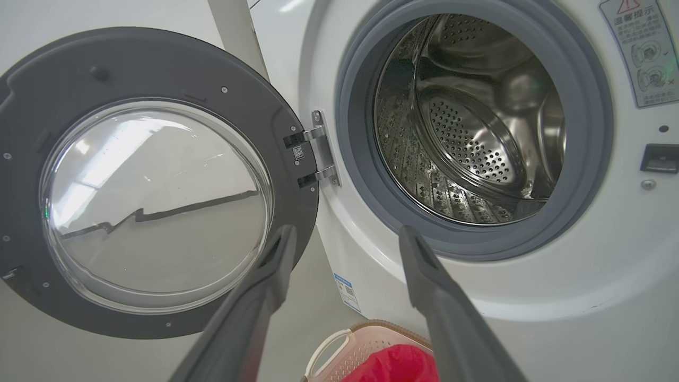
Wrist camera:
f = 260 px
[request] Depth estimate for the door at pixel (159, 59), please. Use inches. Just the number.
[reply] 11.8
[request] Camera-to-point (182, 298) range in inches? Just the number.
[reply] 14.8
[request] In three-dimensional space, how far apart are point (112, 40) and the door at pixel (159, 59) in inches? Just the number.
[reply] 1.9
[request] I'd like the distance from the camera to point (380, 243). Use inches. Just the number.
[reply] 17.9
